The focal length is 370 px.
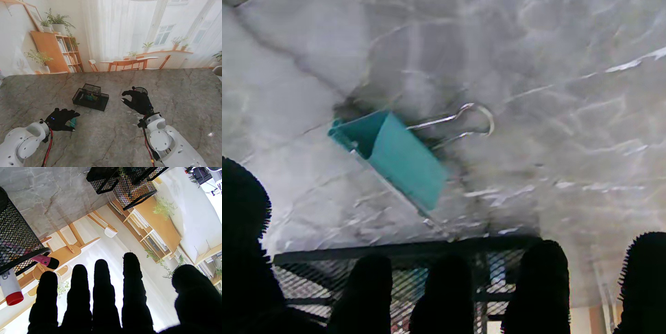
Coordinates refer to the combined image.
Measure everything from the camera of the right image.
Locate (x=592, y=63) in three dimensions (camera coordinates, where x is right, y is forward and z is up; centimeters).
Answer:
(4.7, 12.3, 3.3)

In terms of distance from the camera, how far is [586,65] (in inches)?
4.86

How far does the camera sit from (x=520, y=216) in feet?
0.74

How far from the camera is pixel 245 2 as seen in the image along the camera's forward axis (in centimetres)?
10.4

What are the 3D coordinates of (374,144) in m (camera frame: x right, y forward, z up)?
(-0.024, 0.134, 0.008)

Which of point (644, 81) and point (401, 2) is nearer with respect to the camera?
point (401, 2)

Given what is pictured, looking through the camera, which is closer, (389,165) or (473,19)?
(473,19)

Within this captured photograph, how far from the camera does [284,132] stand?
0.15 metres

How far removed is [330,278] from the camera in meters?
0.30

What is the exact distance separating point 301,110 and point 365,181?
0.06 m

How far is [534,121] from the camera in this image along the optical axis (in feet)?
0.49

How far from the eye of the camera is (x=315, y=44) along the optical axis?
0.12 meters

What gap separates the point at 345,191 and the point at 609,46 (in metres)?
0.14

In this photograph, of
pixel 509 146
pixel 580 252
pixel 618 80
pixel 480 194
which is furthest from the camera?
pixel 580 252

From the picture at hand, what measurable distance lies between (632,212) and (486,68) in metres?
0.15

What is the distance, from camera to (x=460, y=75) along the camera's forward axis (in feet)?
0.42

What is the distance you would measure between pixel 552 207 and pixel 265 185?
0.16m
